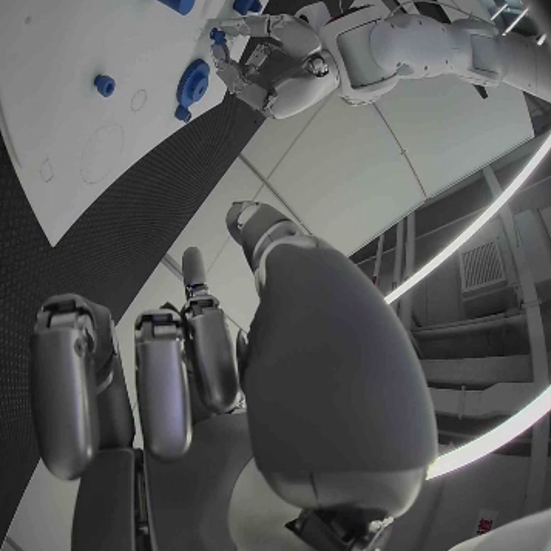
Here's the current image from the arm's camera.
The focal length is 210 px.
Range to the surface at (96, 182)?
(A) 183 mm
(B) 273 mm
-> A
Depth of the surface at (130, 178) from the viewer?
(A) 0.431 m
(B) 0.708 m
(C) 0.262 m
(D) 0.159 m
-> C
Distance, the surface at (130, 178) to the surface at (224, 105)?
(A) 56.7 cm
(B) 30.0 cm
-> B
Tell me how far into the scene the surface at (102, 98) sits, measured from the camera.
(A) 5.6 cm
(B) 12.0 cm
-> B
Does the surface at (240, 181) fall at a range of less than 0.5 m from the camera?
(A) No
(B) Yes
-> A
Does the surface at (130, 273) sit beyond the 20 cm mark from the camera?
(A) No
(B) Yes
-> B
